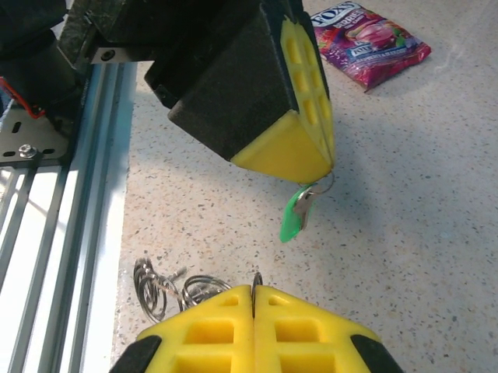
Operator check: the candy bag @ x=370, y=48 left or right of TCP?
right
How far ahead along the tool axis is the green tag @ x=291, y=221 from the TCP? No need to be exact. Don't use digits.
fifty-seven millimetres
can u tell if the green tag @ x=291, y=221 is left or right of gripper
right
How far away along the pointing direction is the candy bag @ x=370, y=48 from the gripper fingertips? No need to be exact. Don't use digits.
three hundred forty-six millimetres
